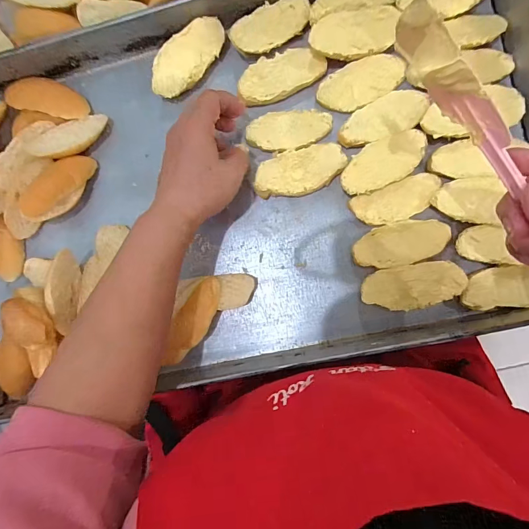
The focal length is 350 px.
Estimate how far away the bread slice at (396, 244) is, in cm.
35.1
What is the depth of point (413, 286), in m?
0.33
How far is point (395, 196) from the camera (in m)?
0.35
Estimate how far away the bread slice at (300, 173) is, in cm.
36.2
